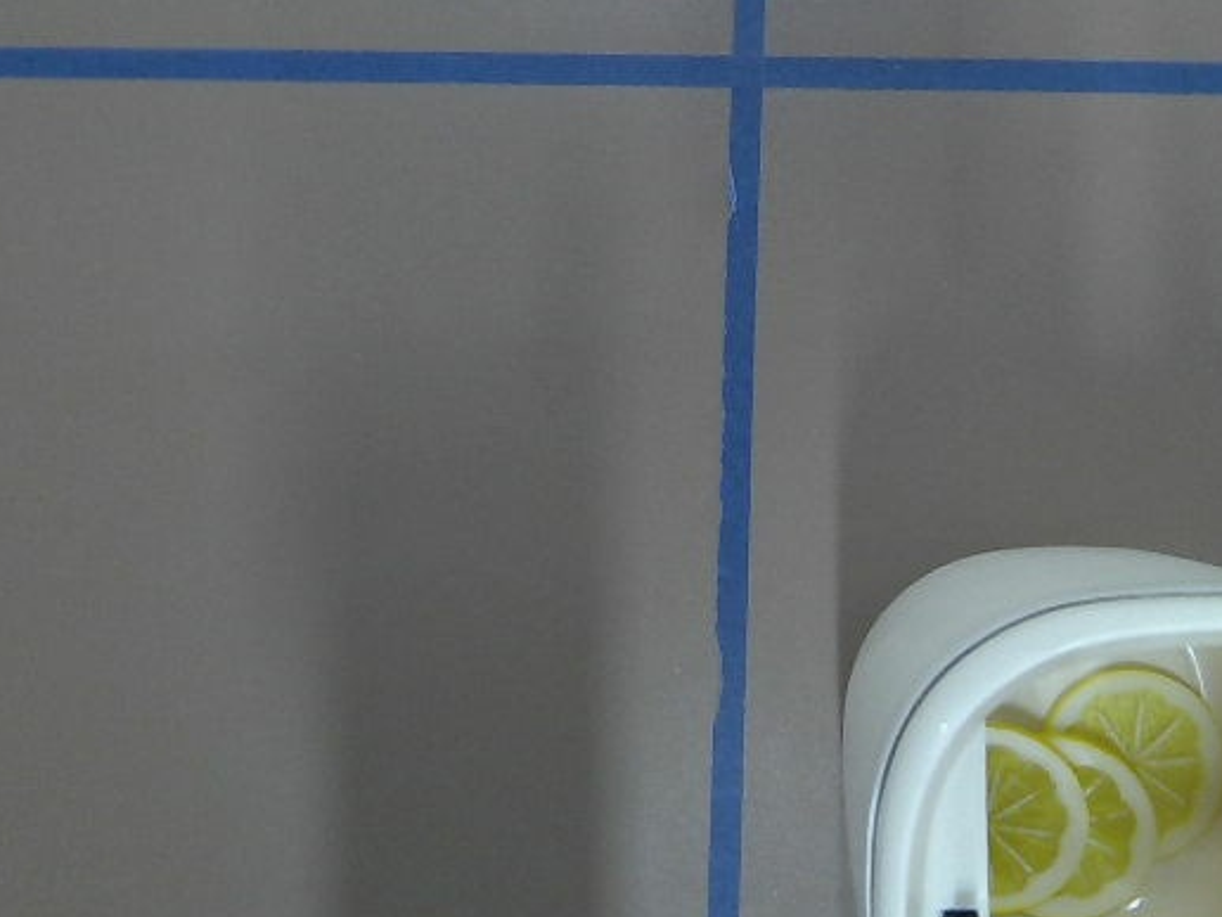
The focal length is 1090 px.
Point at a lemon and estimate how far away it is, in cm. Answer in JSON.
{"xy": [1038, 809], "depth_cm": 33.3}
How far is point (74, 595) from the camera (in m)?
0.358
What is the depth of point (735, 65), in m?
0.350
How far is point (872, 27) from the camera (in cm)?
34.9
